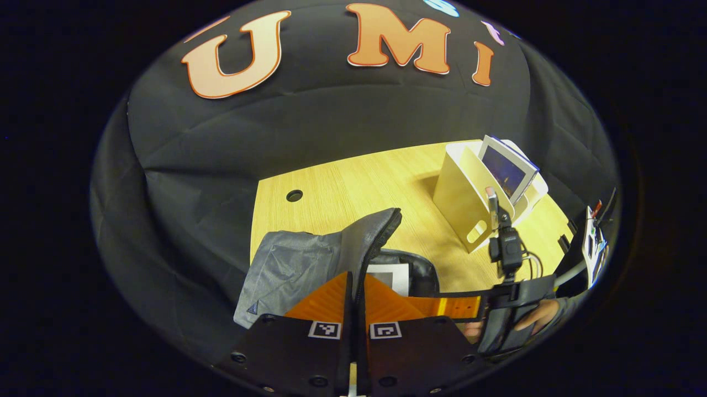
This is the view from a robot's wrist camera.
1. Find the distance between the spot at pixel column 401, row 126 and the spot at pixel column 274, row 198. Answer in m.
0.571 m
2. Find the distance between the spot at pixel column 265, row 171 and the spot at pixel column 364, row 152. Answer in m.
0.410 m
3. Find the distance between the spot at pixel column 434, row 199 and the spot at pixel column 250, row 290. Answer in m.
0.574 m
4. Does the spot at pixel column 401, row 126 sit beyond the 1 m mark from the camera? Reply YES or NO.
NO
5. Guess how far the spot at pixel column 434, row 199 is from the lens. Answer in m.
0.515 m
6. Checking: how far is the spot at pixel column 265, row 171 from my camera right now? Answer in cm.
62.3 cm
